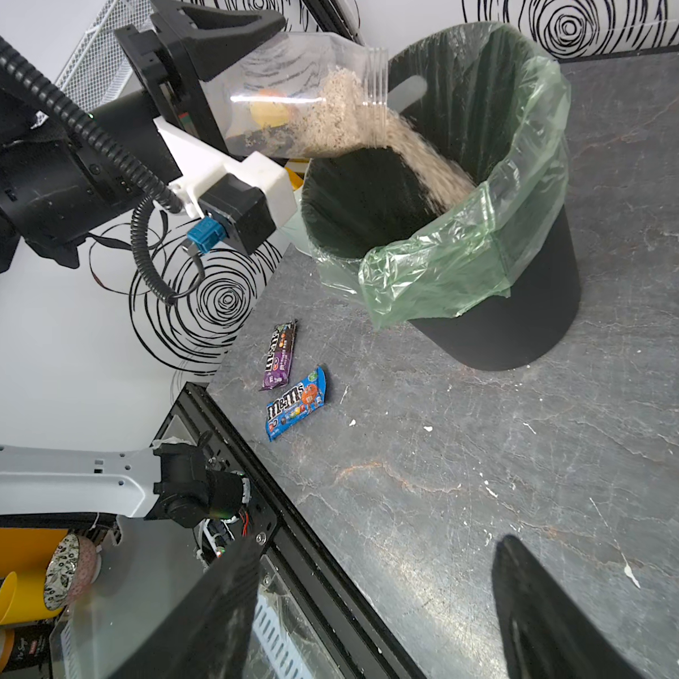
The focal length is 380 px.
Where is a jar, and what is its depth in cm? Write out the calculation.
Position in the image: (297, 102)
Opposite edges: (205, 95), (386, 95)
Span in pixels = 386 - 205 = 181 px
Real span ≈ 12.1 cm
Depth = focal length × real span / span in pixels = 380 × 12.1 / 181 = 25.4 cm
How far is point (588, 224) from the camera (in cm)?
43.6
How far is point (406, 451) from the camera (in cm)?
46.4
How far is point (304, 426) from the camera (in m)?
0.574
